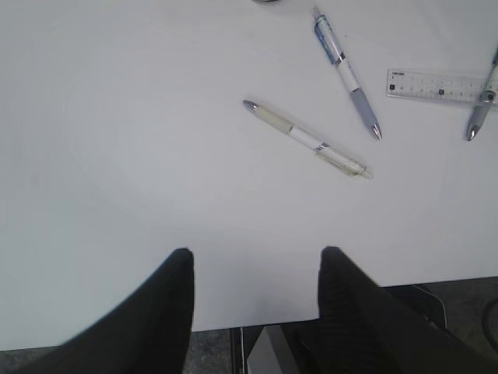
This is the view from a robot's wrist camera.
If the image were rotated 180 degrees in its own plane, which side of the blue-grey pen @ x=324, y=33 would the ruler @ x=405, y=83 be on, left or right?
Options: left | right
left
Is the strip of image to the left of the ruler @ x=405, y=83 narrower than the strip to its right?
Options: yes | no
no
